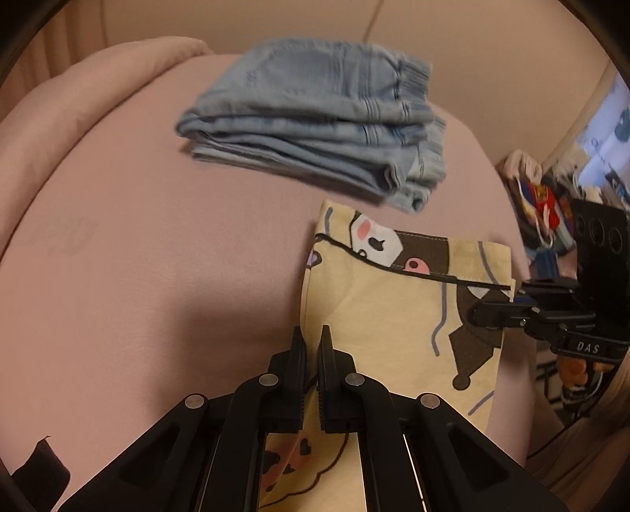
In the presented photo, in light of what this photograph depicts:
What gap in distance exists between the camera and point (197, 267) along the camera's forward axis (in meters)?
0.118

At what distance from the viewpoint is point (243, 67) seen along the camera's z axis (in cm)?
14.1

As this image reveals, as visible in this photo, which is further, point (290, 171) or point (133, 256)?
point (290, 171)

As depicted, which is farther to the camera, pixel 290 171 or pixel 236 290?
pixel 290 171

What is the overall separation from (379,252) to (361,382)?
0.086 m

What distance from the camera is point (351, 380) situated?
0.233ft

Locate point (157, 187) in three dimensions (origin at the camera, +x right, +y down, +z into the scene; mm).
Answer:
(-107, -56, 134)

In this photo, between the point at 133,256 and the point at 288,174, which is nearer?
the point at 133,256

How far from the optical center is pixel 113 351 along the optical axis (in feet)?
0.294

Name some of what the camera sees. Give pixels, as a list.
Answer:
- yellow pants (393, 315)

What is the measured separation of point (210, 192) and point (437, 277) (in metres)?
0.153

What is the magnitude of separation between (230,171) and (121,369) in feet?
0.459

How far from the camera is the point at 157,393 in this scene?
0.297 ft

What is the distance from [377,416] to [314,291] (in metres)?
0.072

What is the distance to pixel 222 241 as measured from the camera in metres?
0.126

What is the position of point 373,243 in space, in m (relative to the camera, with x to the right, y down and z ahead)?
(0.035, -0.015, 0.139)

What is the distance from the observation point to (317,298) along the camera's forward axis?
11.7cm

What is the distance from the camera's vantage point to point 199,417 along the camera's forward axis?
53 millimetres
